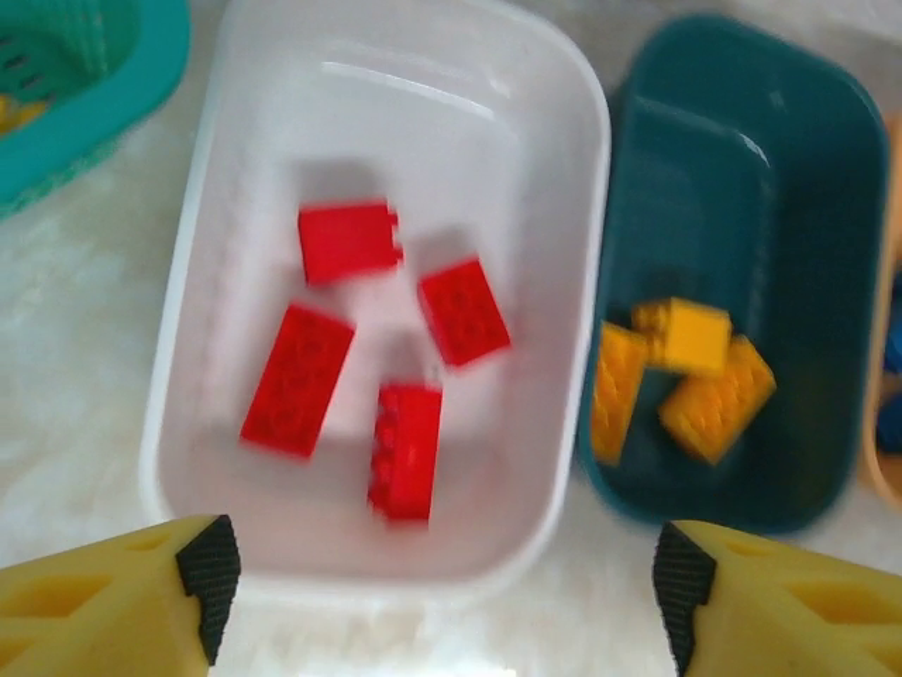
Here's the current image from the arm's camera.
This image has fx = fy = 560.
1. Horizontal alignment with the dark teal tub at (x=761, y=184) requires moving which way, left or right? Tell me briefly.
For the dark teal tub at (x=761, y=184), it's right.
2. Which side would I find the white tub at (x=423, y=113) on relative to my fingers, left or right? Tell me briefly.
Easy: left.
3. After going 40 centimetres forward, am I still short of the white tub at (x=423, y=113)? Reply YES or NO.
NO
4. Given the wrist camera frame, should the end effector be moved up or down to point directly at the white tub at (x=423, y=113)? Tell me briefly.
That's a move up.
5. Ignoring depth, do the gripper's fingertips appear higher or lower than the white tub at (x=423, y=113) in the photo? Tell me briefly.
The gripper's fingertips are lower in the photo.
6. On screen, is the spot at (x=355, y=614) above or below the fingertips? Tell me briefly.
The spot at (x=355, y=614) appears below the fingertips in the frame.
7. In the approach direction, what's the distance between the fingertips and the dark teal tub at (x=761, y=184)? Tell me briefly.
The dark teal tub at (x=761, y=184) is 28.2 centimetres ahead.
